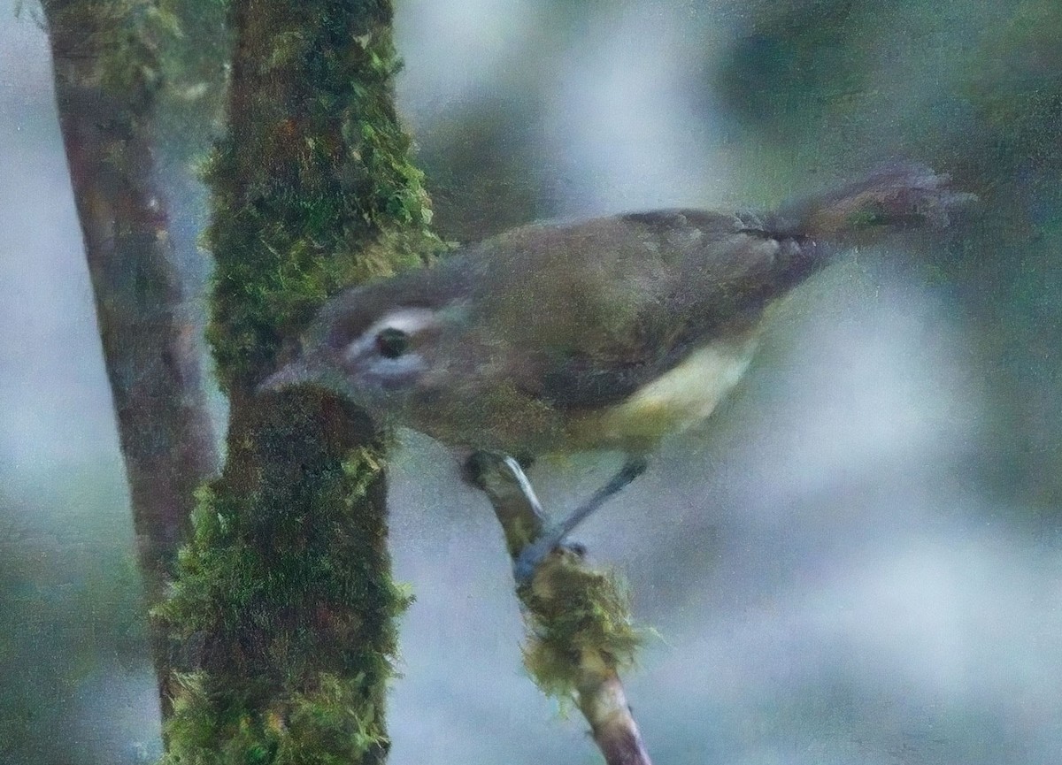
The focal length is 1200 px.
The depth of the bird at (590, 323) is 19.0 cm.
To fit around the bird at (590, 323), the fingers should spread 4.2 cm.
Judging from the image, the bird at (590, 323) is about 11.6 cm long.
